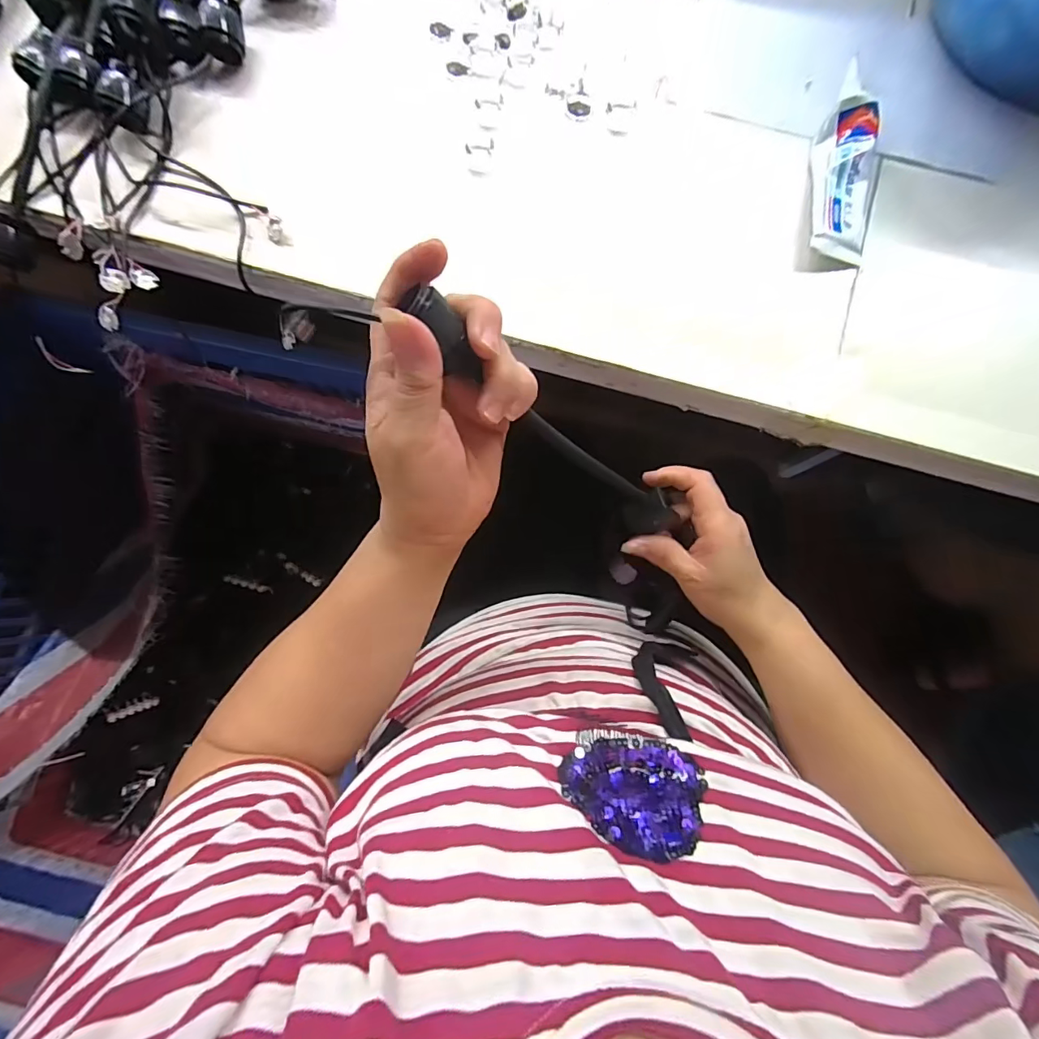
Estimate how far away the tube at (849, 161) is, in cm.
30.5
